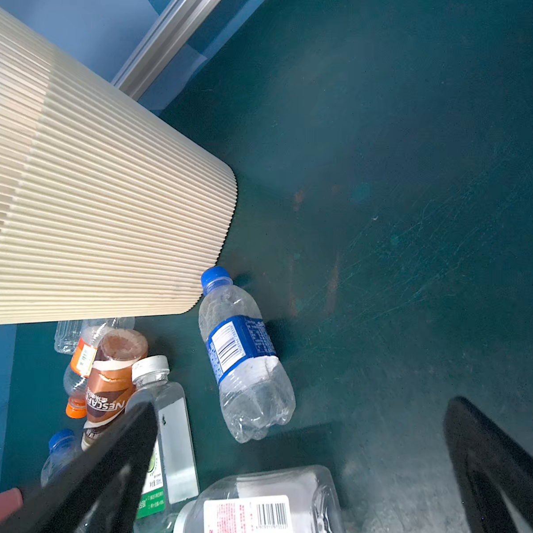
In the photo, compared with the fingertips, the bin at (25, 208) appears higher.
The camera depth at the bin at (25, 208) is 0.205 m.
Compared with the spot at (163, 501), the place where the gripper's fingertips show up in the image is higher.
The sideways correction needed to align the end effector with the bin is 0.181 m left.
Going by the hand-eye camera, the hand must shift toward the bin up.
